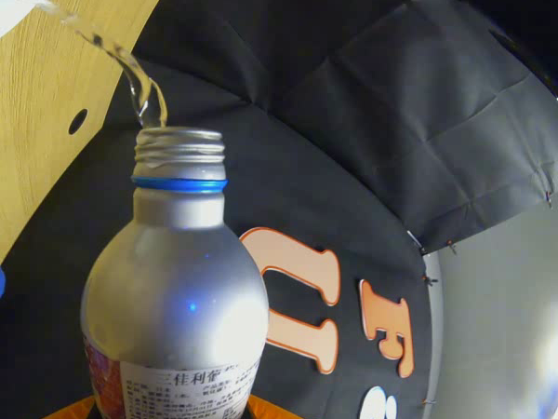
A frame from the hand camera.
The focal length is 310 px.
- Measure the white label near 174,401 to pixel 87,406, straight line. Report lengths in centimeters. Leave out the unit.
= 6.2
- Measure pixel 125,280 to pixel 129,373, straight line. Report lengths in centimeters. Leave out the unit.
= 3.1
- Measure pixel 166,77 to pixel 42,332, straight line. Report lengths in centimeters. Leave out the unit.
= 67.2
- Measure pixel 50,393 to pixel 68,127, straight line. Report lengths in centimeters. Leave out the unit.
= 44.8
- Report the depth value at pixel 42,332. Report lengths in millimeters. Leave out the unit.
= 273
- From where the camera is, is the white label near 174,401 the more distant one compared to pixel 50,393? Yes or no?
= No
